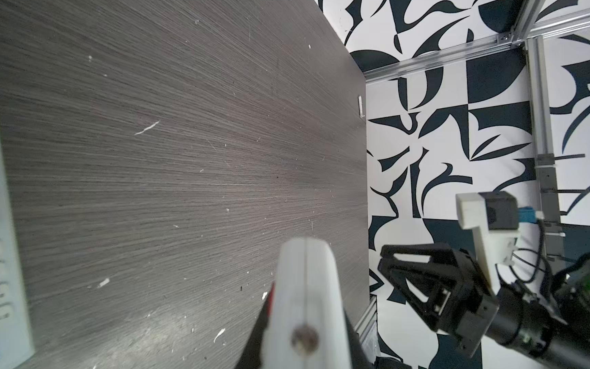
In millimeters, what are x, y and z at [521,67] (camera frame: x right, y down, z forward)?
(628, -304, 604)

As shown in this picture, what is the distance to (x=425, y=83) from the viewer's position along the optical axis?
73.4 cm

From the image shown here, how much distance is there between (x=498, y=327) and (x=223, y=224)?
30.4cm

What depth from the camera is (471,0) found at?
1.679ft

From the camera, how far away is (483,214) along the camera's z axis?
222 mm

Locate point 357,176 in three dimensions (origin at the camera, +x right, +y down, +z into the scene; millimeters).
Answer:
(190, -23, 681)

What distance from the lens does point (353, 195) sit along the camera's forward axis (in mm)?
641

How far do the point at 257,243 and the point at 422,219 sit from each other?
62.0 centimetres

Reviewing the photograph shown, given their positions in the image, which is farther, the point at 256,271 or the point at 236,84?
the point at 256,271

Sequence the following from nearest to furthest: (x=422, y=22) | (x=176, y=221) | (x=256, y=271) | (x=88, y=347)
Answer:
(x=88, y=347)
(x=176, y=221)
(x=256, y=271)
(x=422, y=22)

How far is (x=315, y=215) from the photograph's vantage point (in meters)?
0.452

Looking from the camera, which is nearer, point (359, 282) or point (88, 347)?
point (88, 347)

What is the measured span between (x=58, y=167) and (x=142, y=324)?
0.427ft

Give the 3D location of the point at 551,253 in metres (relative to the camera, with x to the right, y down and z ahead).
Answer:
(0.626, 0.156, 0.547)

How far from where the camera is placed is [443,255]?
0.922 feet

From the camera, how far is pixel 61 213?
15.8 centimetres

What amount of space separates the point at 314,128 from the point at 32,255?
0.401 metres

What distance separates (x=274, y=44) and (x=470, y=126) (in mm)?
642

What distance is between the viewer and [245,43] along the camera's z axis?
0.300 m

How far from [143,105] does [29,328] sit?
15.7cm

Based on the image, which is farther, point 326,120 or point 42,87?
point 326,120

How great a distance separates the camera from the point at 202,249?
9.63 inches

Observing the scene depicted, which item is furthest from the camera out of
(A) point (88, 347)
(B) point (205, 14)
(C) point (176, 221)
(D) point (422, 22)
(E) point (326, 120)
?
(D) point (422, 22)
